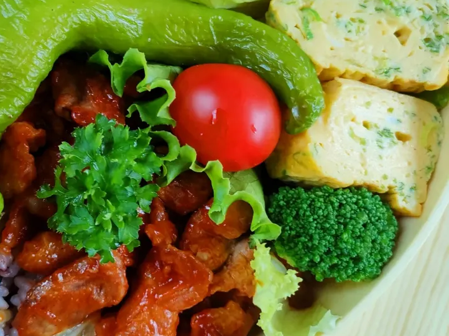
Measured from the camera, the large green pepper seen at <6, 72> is 27.6 centimeters away.
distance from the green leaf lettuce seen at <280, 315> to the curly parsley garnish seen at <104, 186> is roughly 7.0 centimeters
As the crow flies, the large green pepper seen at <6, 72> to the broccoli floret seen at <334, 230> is 10.1 centimeters.
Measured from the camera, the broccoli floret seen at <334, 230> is 29.2 centimeters away.
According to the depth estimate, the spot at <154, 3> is 29.2 centimeters from the camera.
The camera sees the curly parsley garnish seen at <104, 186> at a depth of 27.5 centimeters.
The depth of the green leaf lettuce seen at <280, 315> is 30.3 centimeters.
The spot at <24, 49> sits 27.7 centimeters from the camera.
